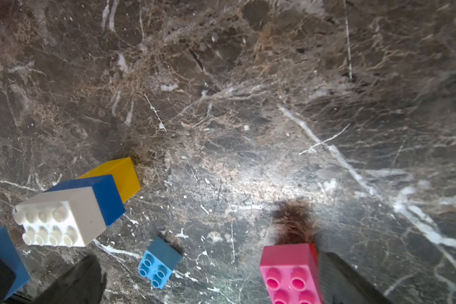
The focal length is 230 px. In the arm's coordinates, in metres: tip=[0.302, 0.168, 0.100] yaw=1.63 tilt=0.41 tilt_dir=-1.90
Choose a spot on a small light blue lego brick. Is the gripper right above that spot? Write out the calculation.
Small light blue lego brick: pixel (160, 260)
Where the gripper would land: (255, 172)
Error right in the picture ≈ -0.082 m
Error up in the picture ≈ -0.094 m
Picture right, in the arm's axes = (cos(yaw), sin(yaw)) = (cos(1.63), sin(1.63)) = (-0.059, 0.998)
Picture up, in the arm's axes = (-sin(yaw), cos(yaw)) = (-0.998, -0.059)
Move = error right × picture right + error up × picture up = -0.082 × (-0.059, 0.998) + (-0.094) × (-0.998, -0.059) = (0.099, -0.076) m
New position = tip + move = (0.302, 0.168) + (0.099, -0.076) = (0.401, 0.092) m
Distance to move = √(0.099² + (-0.076)²) = 0.125 m
Lined up (within 0.02 m)? 0.125 ≥ 0.02, so no
